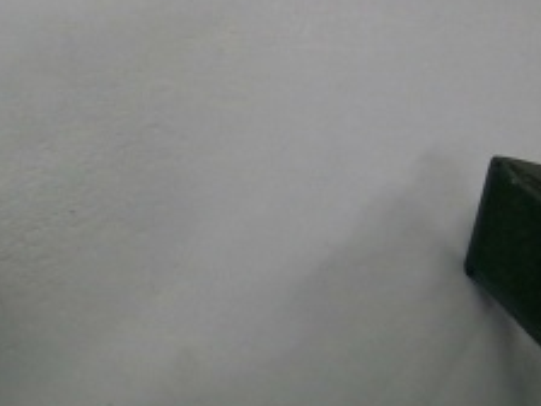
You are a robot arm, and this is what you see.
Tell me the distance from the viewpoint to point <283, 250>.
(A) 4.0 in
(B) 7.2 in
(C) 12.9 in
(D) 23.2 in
A

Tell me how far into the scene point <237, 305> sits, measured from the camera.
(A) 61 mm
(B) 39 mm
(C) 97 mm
C

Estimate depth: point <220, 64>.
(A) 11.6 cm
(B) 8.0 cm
A

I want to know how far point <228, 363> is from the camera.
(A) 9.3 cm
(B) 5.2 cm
A

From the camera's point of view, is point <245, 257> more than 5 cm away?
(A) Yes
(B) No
A

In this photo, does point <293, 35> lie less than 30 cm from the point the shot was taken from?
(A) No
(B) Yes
B

